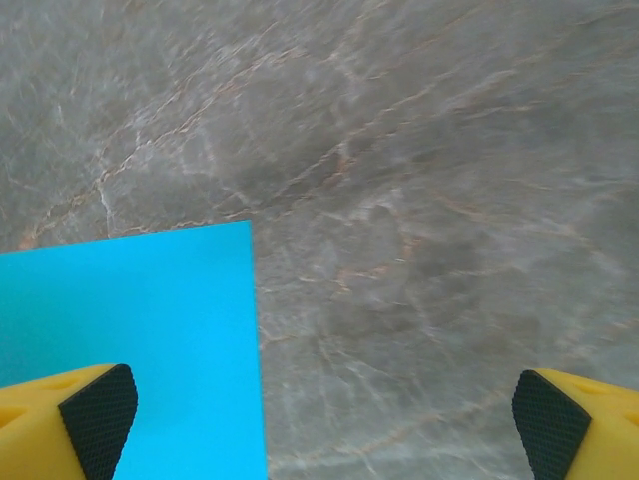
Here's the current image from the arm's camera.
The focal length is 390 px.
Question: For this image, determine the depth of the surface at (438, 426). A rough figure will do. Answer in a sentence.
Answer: Seen from the camera, the surface at (438, 426) lies at a depth of 16 cm.

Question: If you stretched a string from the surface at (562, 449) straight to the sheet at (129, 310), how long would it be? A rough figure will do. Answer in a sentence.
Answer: The surface at (562, 449) and the sheet at (129, 310) sit about 20 cm from each other.

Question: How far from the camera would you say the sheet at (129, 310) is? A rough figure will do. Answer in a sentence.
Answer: The camera sees the sheet at (129, 310) at a depth of 20 cm.

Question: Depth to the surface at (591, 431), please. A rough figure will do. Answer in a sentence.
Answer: The z-distance from the camera to the surface at (591, 431) is 7 cm.

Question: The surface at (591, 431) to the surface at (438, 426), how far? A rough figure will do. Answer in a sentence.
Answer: A string stretched from the surface at (591, 431) to the surface at (438, 426) would measure 10 cm.

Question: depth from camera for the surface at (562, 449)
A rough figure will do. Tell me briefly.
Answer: The depth at the surface at (562, 449) is 8 cm.

